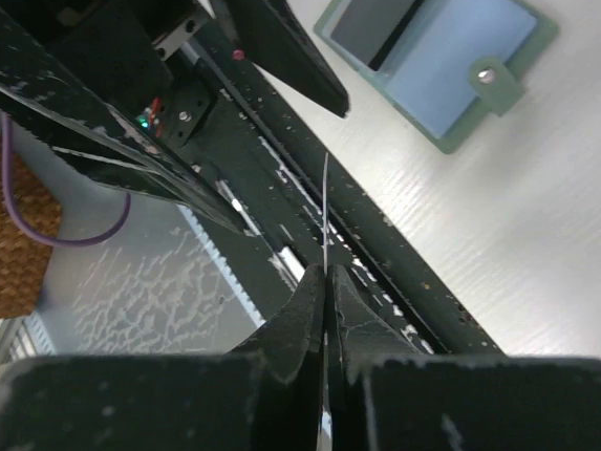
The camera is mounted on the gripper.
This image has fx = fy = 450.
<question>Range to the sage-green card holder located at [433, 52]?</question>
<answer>~0.310 m.</answer>
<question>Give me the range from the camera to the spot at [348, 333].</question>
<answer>~0.087 m.</answer>
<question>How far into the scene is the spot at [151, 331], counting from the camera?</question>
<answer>~0.524 m.</answer>
